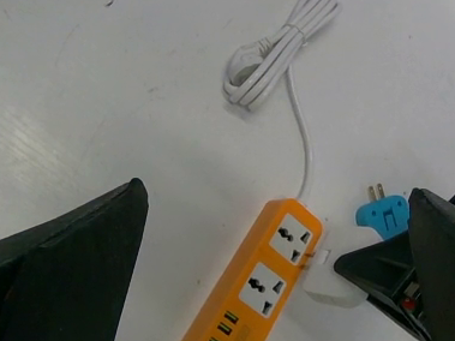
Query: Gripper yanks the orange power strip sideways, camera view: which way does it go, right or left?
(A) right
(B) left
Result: A
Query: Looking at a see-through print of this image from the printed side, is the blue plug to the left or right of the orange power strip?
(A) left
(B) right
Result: B
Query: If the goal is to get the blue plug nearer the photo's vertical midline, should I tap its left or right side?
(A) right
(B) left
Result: A
